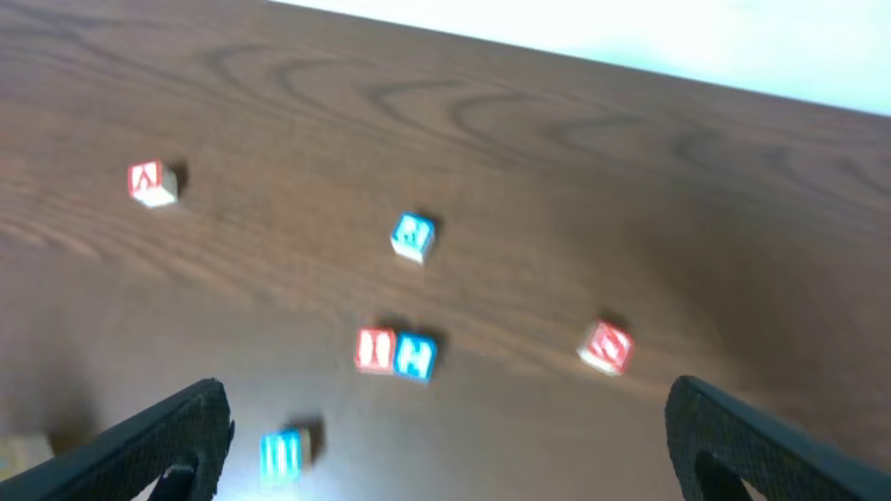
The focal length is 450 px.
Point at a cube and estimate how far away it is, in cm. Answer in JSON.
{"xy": [149, 176], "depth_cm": 43.2}
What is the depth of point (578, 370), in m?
0.395
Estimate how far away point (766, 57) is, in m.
0.461
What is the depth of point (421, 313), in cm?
41.4
